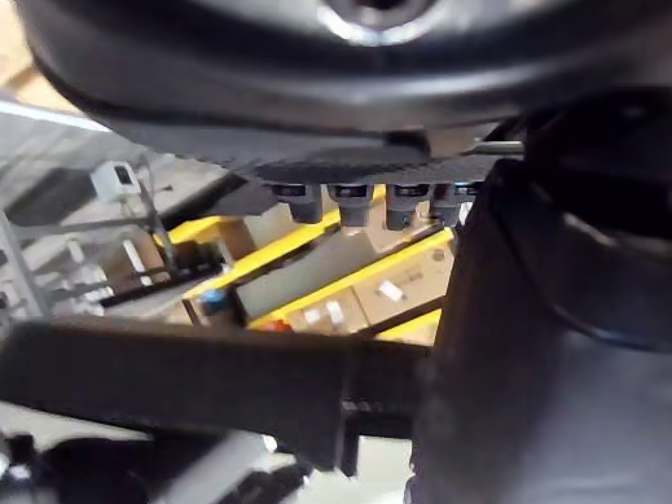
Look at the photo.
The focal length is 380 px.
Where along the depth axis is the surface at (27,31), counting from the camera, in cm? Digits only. 5.6
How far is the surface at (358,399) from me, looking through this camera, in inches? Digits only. 5.0
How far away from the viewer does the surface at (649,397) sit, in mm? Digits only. 46
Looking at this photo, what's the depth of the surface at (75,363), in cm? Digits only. 14.4
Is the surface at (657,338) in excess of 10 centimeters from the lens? no
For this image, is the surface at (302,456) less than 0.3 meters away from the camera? yes
